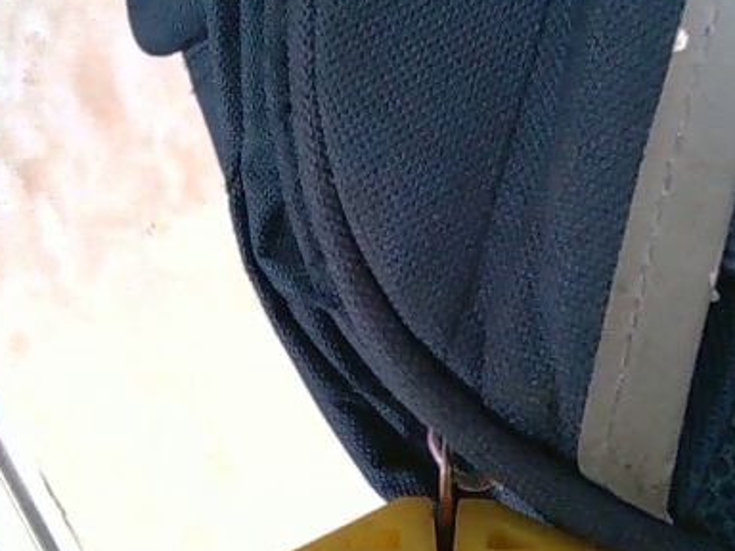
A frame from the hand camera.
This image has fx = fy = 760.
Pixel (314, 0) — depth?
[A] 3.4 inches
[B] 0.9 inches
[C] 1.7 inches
[A]

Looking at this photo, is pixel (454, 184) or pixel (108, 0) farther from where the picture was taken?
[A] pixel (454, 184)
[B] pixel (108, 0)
[B]

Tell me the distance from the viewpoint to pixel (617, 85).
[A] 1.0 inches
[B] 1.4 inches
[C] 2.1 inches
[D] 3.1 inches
[D]

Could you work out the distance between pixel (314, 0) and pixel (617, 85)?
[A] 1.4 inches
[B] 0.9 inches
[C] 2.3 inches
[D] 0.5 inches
[A]

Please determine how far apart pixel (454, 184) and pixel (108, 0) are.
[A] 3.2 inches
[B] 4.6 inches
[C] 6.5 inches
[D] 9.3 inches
[C]

